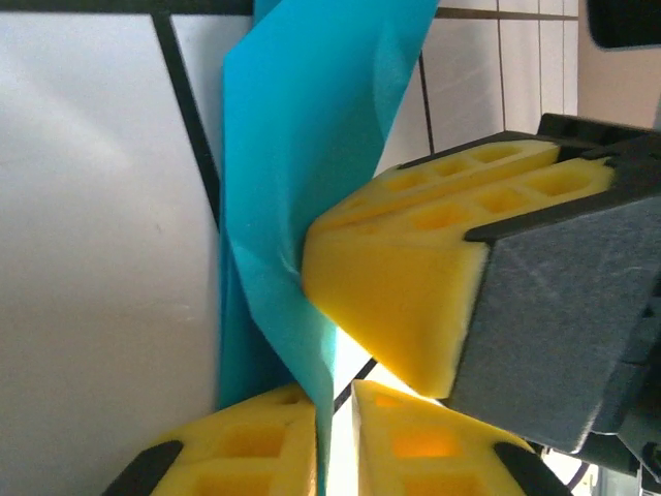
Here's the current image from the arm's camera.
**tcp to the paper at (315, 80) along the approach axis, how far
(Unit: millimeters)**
29 mm

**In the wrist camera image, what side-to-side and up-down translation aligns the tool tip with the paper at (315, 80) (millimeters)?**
left: 4 mm, then up: 66 mm

